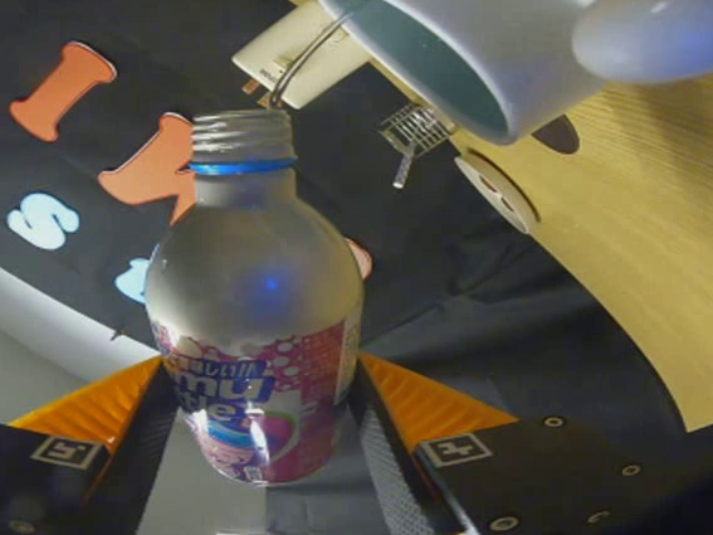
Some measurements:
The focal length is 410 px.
Prompt: From the camera's point of view, is the surface at (107, 427) or the surface at (419, 264) farther away?
A. the surface at (419, 264)
B. the surface at (107, 427)
Response: A.

Prompt: how far away is the surface at (320, 257) from the camera in this shot
A. 428 mm
B. 107 mm
C. 54 mm
D. 214 mm
Response: B.

Prompt: the surface at (420, 495) vs the bottle located at (254, 305), which is further away
A. the surface at (420, 495)
B. the bottle located at (254, 305)
Response: B.

Prompt: Give the 3D distance separating the surface at (107, 427) and the bottle located at (254, 305).
A. 97 mm
B. 56 mm
Response: B.

Prompt: Which is the far one, the surface at (240, 62) or the surface at (561, 371)?
A. the surface at (240, 62)
B. the surface at (561, 371)
Response: B.

